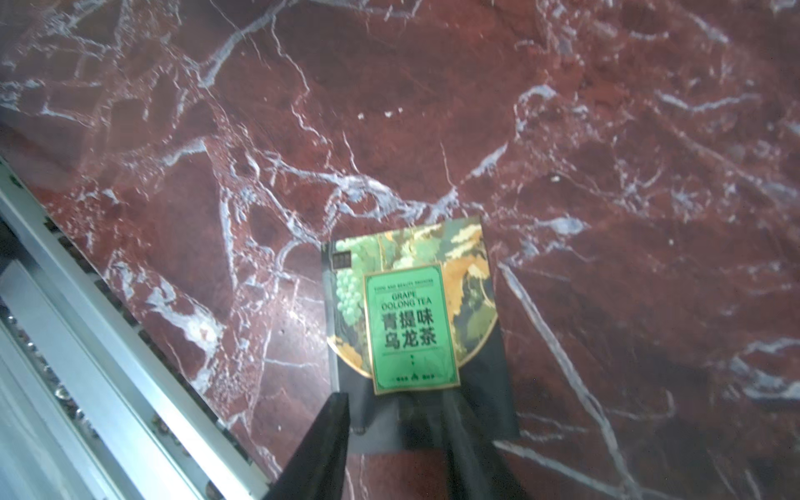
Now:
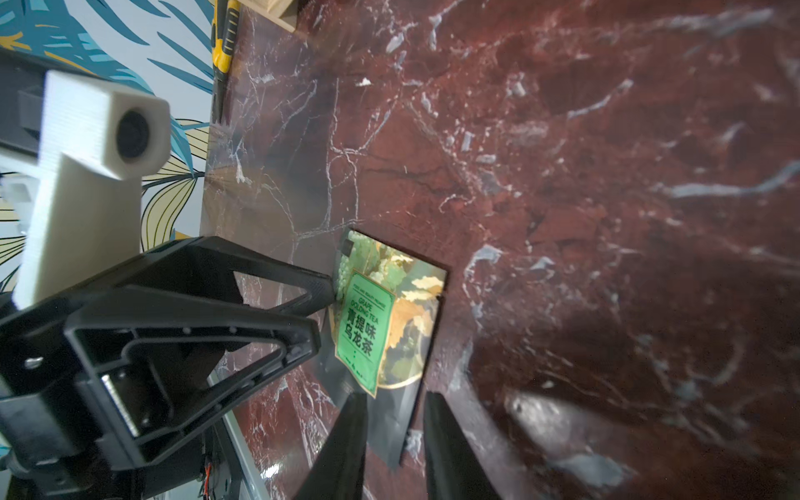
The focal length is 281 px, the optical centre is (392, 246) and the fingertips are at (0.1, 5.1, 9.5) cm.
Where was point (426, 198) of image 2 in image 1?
[505, 33]
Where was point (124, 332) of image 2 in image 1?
out of view
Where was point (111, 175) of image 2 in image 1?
out of view
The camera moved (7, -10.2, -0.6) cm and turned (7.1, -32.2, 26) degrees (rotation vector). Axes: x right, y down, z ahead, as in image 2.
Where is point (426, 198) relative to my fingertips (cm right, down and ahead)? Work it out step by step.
Same point in image 1: (505, 33)
Lens distortion: small
Without the rotation = (505, 33) rotated by (-7.1, 32.2, -26) degrees = (580, -49)
Disparity in y = -49 - 198 = -247 px
Pixels from centre = -49 - 246 = -295 px
Depth = (focal length · move down - pixels from centre · move ahead) / disparity = (281 · (-10.2) - (-295) · (-0.6)) / (-247) = (-2866.2 - 177) / (-247) = -3043.2 / (-247) = 12.3 cm
Right of the camera ≈ 1.5 cm
Down from the camera ≈ -1.9 cm
From the fingertips = (right, down, depth) - fingertips = (1.5, -1.9, 12.3) - (0.1, 5.1, 9.5) = (1.4, -7.0, 2.8) cm
Between the fingers? no
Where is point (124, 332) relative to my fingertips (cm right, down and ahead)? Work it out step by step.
Same point in image 1: out of view, so can't triangulate
Estimated depth ≈ 10.2 cm
Right of the camera ≈ -9.8 cm
Down from the camera ≈ 2.9 cm
From the fingertips = (right, down, depth) - fingertips = (-9.8, 2.9, 10.2) - (0.1, 5.1, 9.5) = (-9.9, -2.2, 0.7) cm
Between the fingers? no
